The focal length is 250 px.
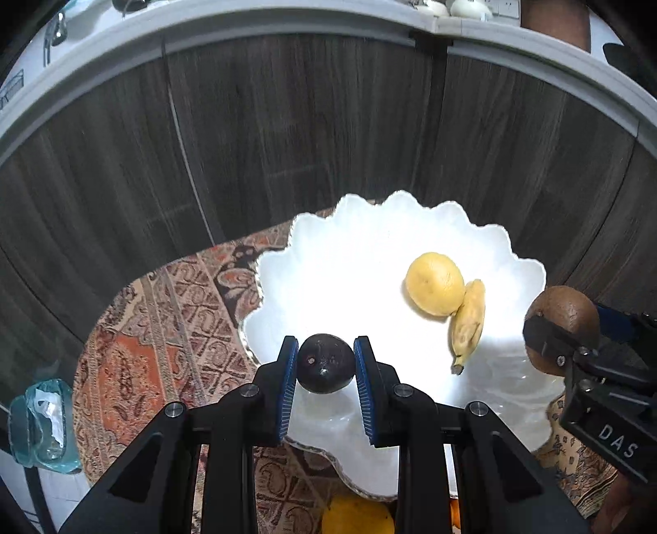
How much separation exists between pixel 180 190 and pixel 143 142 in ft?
0.322

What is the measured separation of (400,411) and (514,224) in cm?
41.4

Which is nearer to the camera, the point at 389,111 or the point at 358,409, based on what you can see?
the point at 358,409

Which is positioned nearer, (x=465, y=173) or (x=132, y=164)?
(x=132, y=164)

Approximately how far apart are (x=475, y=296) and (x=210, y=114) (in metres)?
0.382

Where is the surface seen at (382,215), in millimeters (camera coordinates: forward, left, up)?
(269, -63, 70)

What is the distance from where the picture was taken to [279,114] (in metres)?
0.303

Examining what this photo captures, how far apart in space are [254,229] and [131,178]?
0.230 meters

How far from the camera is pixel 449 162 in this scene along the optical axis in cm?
41.1

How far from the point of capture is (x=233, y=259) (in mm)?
291

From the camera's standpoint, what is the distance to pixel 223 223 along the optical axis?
1.266 ft

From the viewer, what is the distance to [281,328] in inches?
7.40

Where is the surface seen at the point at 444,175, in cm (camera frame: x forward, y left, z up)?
(43.5, -23.9, 20.7)

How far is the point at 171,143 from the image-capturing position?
0.837 ft

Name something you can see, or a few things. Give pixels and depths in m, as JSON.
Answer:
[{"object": "small dark round fruit", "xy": [325, 364], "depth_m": 0.106}, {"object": "white scalloped bowl", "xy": [312, 263], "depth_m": 0.237}, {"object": "yellow round fruit", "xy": [435, 283], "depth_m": 0.208}, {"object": "patterned cloth", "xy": [164, 329], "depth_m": 0.227}, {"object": "small banana", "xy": [468, 320], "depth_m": 0.200}]

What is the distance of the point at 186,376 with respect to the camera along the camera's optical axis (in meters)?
0.196

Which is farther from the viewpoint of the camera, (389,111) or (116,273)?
(389,111)

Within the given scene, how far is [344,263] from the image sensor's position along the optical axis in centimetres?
25.6
